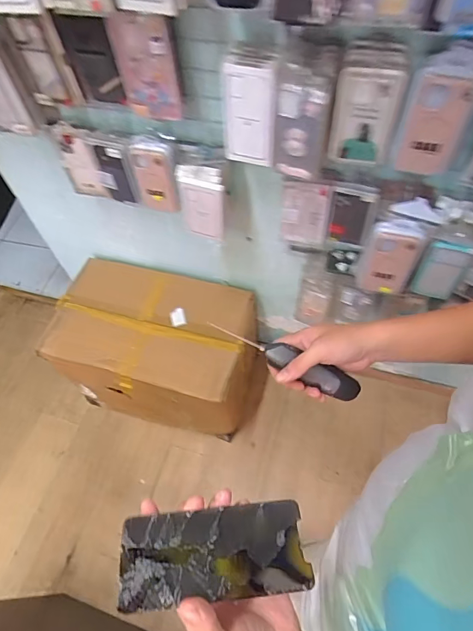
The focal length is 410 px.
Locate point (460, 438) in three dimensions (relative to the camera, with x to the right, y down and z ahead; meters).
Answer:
(0.164, 0.090, 0.296)

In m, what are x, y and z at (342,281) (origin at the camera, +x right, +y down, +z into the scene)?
(0.266, -0.086, 1.030)

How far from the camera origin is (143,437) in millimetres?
1540

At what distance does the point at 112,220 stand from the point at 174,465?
893 mm

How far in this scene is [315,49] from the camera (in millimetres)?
654

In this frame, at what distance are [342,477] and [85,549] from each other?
0.919 m

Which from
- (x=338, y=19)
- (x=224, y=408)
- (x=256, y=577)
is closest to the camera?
(x=256, y=577)

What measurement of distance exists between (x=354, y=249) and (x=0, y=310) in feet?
5.508

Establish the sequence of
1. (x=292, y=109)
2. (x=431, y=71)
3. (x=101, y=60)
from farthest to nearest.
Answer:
(x=101, y=60) > (x=292, y=109) > (x=431, y=71)

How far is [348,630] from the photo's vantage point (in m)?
0.510

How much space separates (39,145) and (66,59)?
0.321 m

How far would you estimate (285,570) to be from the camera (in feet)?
1.038

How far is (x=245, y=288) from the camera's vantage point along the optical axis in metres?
1.369

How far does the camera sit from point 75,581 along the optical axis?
4.229 feet

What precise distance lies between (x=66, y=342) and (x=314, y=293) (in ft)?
2.580

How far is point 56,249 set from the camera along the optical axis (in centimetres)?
151.2

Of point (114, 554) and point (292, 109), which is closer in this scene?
point (292, 109)

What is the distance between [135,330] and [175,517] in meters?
1.017

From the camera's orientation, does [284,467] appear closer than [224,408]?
No

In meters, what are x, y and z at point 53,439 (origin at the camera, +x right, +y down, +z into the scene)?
(-0.707, 0.480, 1.570)

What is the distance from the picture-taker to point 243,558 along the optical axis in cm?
32.2

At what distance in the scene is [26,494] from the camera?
4.884 feet

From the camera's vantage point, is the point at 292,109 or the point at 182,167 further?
the point at 182,167
